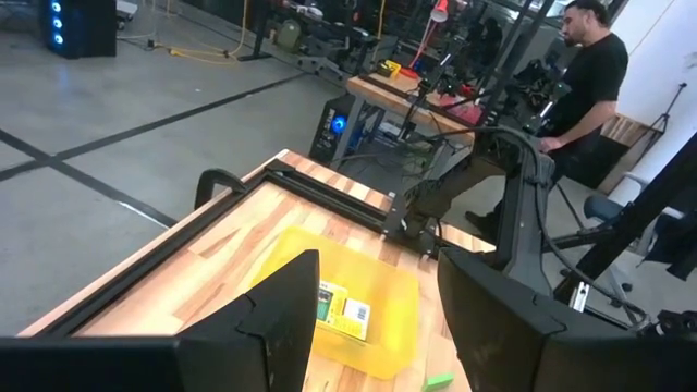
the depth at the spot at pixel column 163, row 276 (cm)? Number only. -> 53.5
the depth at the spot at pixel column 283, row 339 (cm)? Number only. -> 6.8
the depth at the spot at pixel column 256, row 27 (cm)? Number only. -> 494.9
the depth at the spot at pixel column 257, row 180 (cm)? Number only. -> 81.5
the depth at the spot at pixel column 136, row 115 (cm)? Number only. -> 254.7
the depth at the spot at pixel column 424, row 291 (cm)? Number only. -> 71.0
